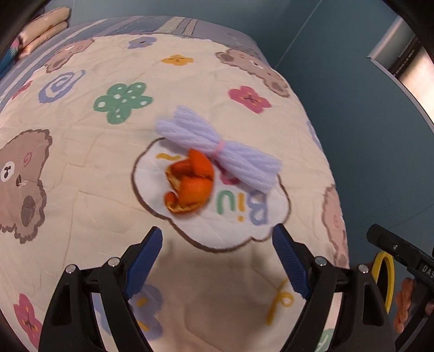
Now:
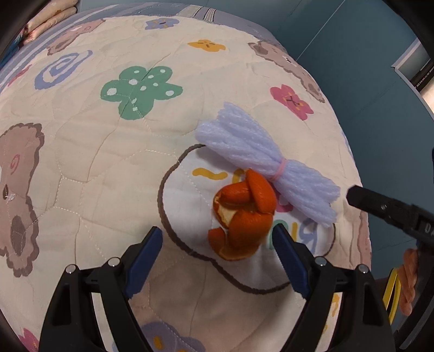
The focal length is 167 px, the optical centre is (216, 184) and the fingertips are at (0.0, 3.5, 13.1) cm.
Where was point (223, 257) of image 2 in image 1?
[174, 213]
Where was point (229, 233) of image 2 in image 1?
[179, 196]
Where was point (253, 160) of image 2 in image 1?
[194, 142]
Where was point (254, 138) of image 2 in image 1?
[197, 127]
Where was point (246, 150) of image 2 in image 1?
[189, 136]
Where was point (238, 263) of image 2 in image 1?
[189, 222]
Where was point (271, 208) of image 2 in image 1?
[206, 173]
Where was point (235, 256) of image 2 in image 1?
[182, 211]
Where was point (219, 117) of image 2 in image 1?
[172, 116]
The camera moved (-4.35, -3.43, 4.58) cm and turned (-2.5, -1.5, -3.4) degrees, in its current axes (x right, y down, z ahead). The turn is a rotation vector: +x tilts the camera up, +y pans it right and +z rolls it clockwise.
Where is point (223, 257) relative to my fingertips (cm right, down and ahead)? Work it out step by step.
Match in image 1: (174, 213)
Lens distortion: too large to triangulate
Depth ≈ 11.2 cm
Right of the camera ≈ 0.5 cm
Down from the camera ≈ 5.3 cm
From the fingertips = (right, down, depth) − fingertips = (0.5, 5.3, 11.2) − (0.0, 3.5, 13.1) = (0.5, 1.8, -1.9) cm
If I closed now, would that point be between the fingertips? maybe
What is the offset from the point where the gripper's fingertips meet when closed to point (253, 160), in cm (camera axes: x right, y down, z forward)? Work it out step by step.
Match in image 1: (194, 142)
Lens distortion: small
Without the rotation = (194, 142) rotated by (2.5, 1.5, 3.4) degrees = (201, 133)
Parallax in x = 201 − 253 = -52 px
Pixels from centre = 201 − 216 = -15 px
Depth = (focal length × move right − pixels from centre × move ahead) / parallax = (167 × (-4.35) − (-15) × 4.58) / (-52) = (-726.45 − (-68.7)) / (-52) = -657.75 / (-52) = 12.6 cm
Right of the camera = (x − centre x) × depth / focal length = (253 − 216) × 12.6 / 167 = 2.8 cm
Down from the camera = (y − centre y) × depth / focal length = (160 − 184) × 12.6 / 167 = -1.8 cm
From the fingertips = (right, down, depth) − fingertips = (2.8, -1.8, 12.6) − (0.0, 3.5, 13.1) = (2.8, -5.3, -0.5) cm
If I closed now, would that point be between the fingertips? no
